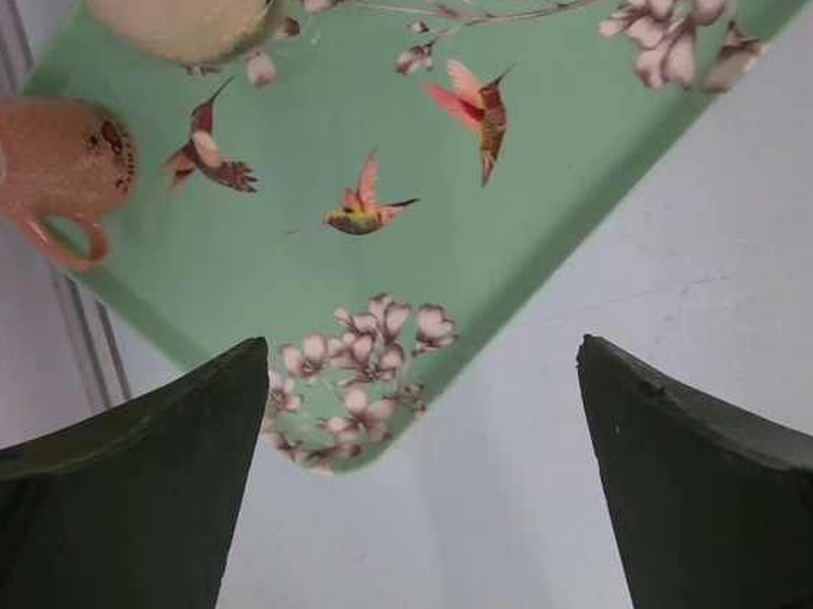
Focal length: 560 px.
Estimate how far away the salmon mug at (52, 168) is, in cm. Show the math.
Real size ≈ 8.7 cm
Opposite edges: (52, 98), (52, 260)
Apparent size = 260 − 98 = 162 px
Depth = focal length × real size ÷ apparent size = 560 × 8.7 ÷ 162 = 30.1 cm
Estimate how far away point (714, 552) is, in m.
0.080
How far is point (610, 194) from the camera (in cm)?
31.9
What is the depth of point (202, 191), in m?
0.342
